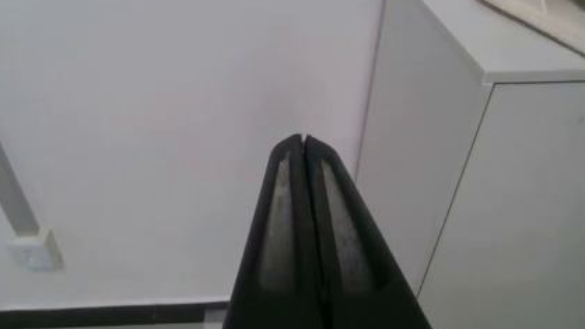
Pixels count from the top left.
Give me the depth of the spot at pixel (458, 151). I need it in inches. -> 12.6 inches
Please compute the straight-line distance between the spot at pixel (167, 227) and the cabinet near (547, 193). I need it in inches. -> 18.7 inches
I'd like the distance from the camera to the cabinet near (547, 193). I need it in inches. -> 13.5 inches
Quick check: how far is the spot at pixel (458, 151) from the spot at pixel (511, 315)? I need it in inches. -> 9.3 inches
